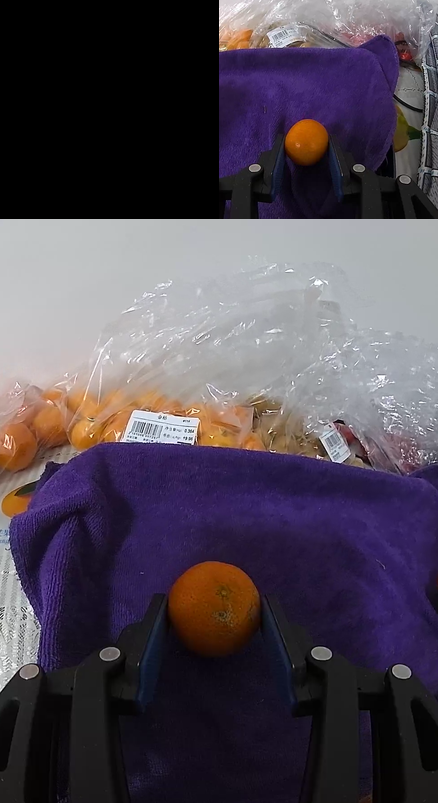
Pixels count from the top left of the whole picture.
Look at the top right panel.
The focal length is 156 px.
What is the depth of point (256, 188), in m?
0.065
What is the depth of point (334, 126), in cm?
14.6
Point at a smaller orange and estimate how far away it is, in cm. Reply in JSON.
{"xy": [306, 142], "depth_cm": 10.3}
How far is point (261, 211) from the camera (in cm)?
9.7
